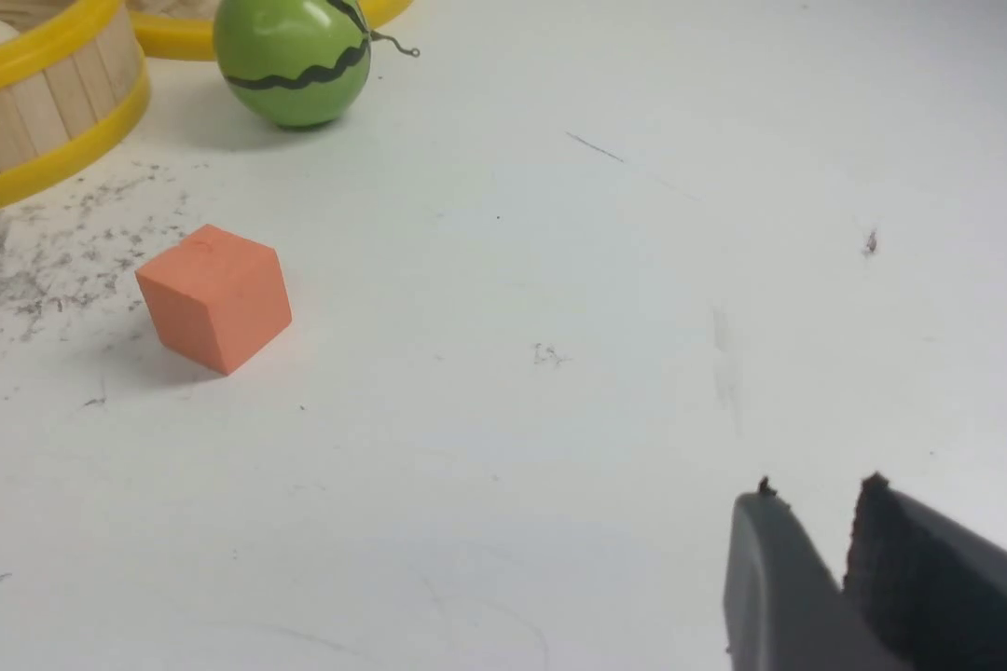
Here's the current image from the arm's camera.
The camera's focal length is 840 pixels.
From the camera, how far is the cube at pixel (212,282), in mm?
291 mm

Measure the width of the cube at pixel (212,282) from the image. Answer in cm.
5.4 cm

